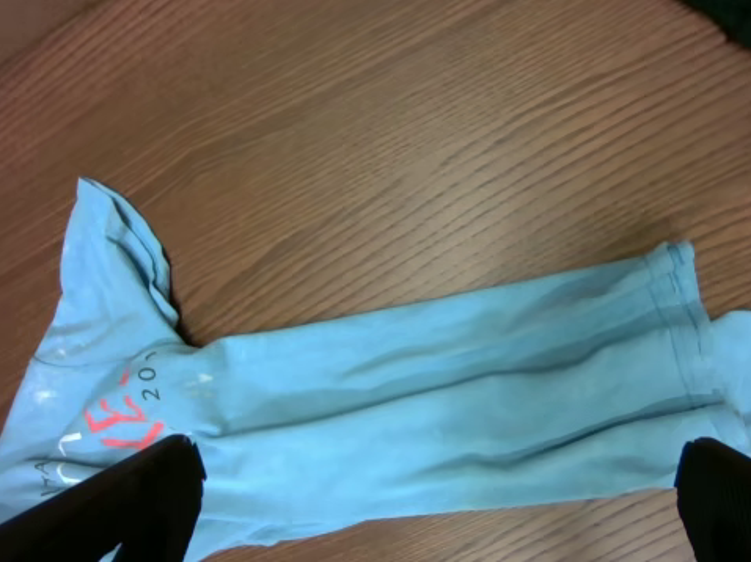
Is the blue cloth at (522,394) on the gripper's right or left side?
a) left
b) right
b
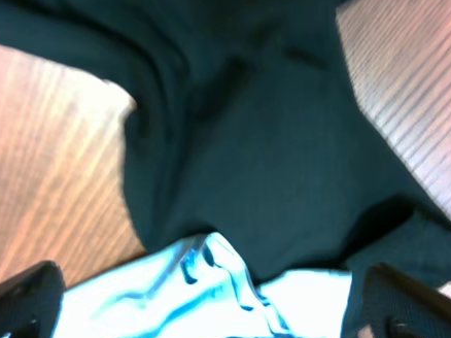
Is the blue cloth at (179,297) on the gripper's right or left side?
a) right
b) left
b
